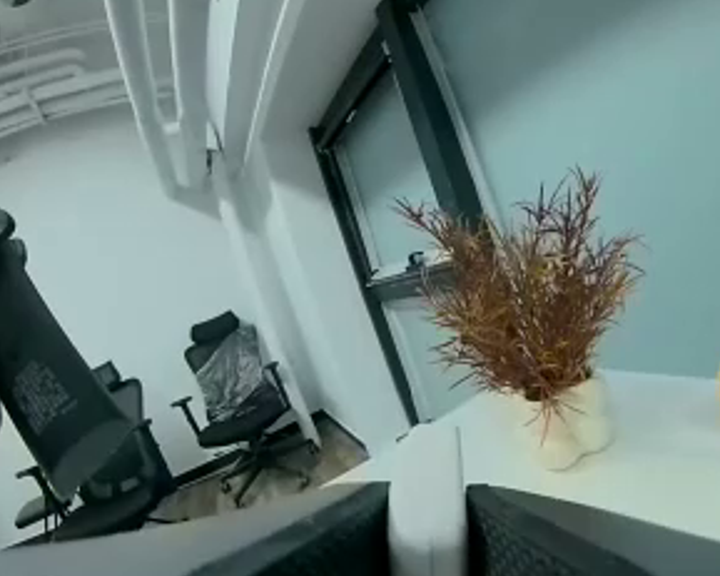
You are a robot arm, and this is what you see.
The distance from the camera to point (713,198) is 0.5 m.
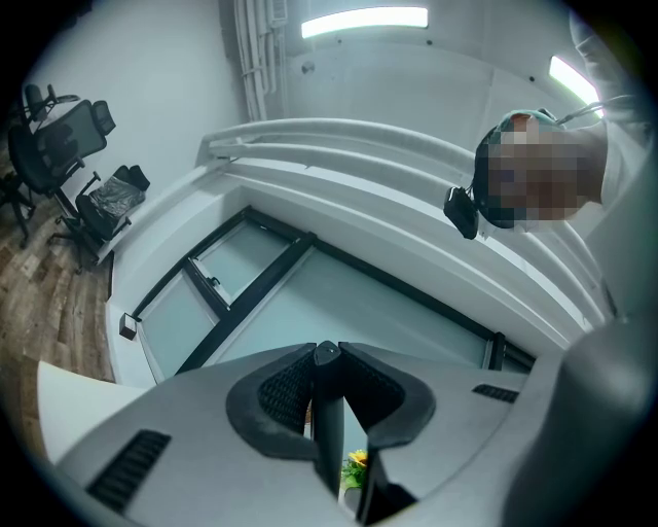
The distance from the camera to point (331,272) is 1.2 m.
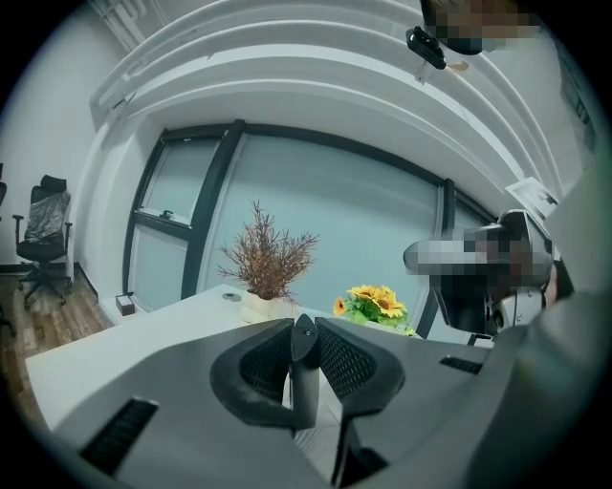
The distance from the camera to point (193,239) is 0.8 m.
